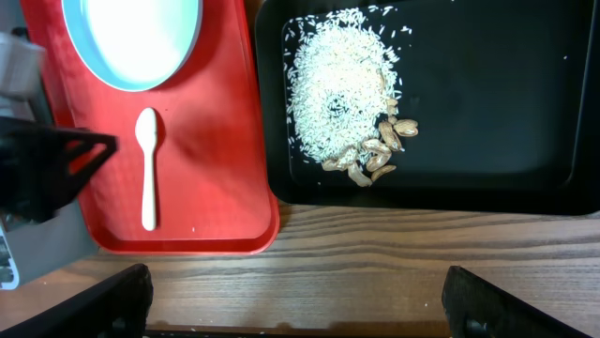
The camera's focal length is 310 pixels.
From the camera's viewpoint, the farther of pixel 93,55 and pixel 422,99 is pixel 93,55.
Pixel 400,247 has a depth from the camera of 309 millimetres.
Of pixel 406,20 and pixel 108,48, the lower depth value goes to pixel 406,20.
By my estimate, pixel 97,91 is 386 millimetres from the camera.
In camera coordinates, pixel 337,47 has a depth of 283 millimetres.
Between pixel 406,20 and pixel 400,247, the distance is 214 millimetres.
